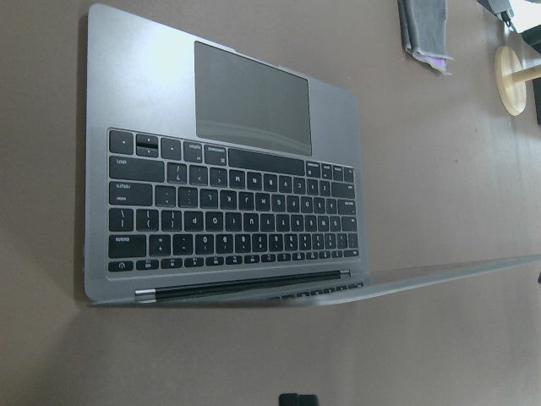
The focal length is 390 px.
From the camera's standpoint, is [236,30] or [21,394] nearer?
[21,394]

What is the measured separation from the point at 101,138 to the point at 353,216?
0.278m

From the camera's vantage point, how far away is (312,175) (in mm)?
408

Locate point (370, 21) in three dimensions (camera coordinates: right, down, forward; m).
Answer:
(0.134, -0.247, 0.529)

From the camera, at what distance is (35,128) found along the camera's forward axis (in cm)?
25.8

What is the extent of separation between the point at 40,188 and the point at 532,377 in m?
0.904

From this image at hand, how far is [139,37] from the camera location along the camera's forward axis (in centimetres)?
30.3

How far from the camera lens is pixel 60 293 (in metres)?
0.257

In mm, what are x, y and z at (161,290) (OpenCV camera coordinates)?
(-81, 63, 292)

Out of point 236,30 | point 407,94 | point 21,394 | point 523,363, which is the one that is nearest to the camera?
point 21,394

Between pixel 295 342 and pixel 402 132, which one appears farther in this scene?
pixel 402 132

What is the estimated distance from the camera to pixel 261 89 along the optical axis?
37.7cm

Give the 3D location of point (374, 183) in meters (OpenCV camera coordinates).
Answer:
(0.129, -0.027, 0.494)

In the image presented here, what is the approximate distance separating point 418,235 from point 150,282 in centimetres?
39.2

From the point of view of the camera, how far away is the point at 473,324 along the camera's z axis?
62.5 cm

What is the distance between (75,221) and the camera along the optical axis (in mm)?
267

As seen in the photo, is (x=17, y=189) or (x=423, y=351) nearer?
(x=17, y=189)

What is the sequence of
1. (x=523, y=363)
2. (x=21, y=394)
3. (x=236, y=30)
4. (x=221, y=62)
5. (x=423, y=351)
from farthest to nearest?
(x=523, y=363) > (x=423, y=351) > (x=236, y=30) > (x=221, y=62) > (x=21, y=394)

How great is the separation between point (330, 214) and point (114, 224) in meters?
0.227

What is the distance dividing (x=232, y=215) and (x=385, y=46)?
1.200 feet

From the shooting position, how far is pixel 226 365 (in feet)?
1.084

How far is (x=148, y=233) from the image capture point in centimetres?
29.1

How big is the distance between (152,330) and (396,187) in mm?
363
